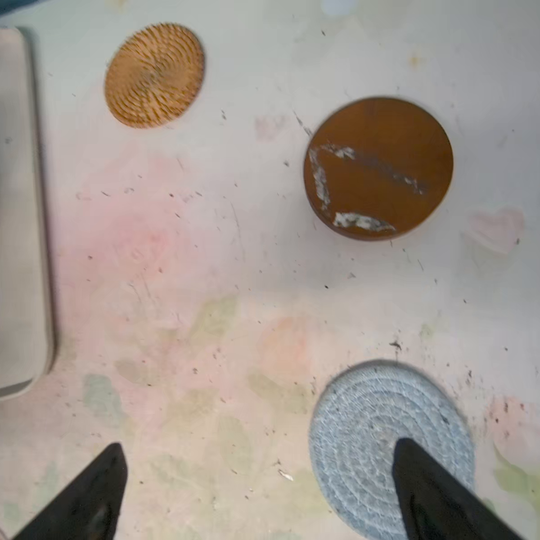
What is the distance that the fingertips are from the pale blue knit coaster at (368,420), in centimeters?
About 15 cm from the pale blue knit coaster at (368,420).

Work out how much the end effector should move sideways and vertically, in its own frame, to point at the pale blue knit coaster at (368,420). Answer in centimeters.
The alignment correction needed for the pale blue knit coaster at (368,420) in the gripper frame is 8 cm right and 9 cm down.

